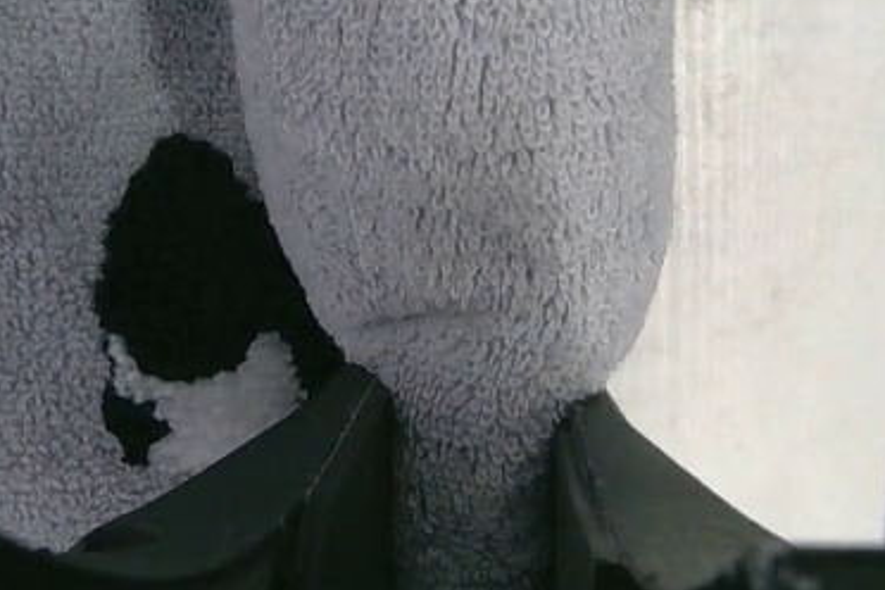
Please report the distance between the fingertips and the light grey terry towel located at (455, 3). Report lengths in inches. Roughly is fine.
3 inches
The panda — left of the gripper or not? Return a boolean.
True
